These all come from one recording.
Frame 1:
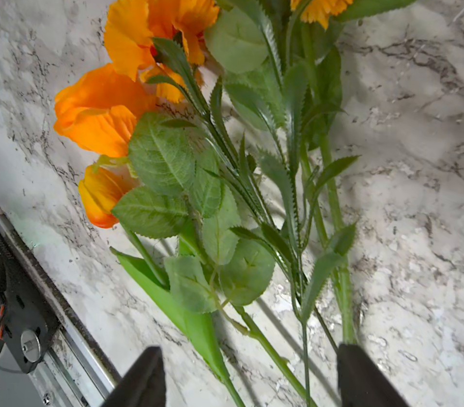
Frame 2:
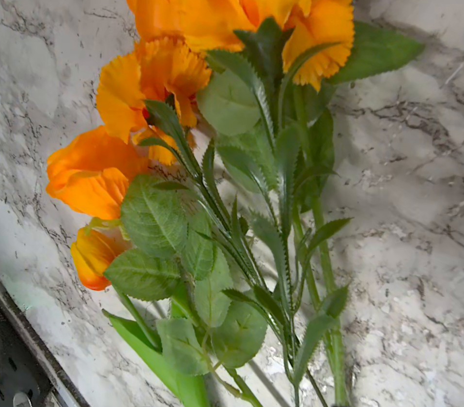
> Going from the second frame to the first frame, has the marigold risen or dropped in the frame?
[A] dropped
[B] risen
[B] risen
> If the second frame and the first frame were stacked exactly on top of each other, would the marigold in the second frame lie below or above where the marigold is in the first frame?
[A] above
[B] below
[B] below
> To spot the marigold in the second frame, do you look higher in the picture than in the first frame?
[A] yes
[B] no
[B] no
